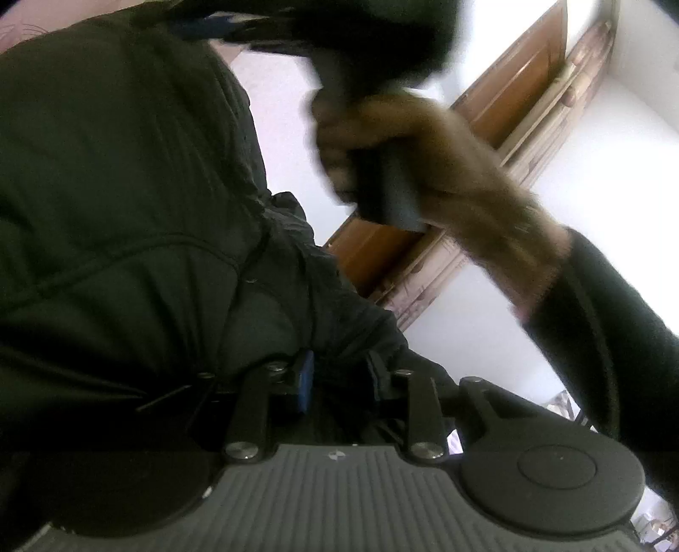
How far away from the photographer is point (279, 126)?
1.840 feet

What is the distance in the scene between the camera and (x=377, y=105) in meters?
0.145

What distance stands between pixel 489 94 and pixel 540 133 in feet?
1.383

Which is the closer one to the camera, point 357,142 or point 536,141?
point 357,142

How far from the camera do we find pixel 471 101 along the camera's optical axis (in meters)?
0.877

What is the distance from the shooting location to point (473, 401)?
8.0cm

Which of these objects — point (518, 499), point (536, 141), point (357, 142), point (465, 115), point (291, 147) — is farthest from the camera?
point (536, 141)

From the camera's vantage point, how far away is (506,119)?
1.113 meters

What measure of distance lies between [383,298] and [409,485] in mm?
1320

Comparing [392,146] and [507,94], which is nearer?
[392,146]

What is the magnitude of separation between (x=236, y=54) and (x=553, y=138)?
1.537 meters

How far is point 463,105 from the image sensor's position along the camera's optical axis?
0.869 meters

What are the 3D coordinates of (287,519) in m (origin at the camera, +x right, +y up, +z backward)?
(-0.008, -0.039, -0.041)

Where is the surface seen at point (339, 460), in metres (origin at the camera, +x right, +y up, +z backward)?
(0.000, -0.037, -0.058)

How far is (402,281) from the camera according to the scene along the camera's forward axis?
51.75 inches

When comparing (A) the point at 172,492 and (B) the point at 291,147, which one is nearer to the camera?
(A) the point at 172,492

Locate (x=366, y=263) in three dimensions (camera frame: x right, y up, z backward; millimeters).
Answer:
(111, 76, -1246)

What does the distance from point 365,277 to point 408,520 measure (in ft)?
4.213

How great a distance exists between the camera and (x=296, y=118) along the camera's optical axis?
574 mm

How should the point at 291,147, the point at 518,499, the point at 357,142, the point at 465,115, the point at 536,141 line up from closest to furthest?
1. the point at 518,499
2. the point at 357,142
3. the point at 291,147
4. the point at 465,115
5. the point at 536,141

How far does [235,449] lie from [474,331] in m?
1.662

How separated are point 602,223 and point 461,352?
112.7 centimetres

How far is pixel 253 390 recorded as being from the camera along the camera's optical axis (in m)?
0.088
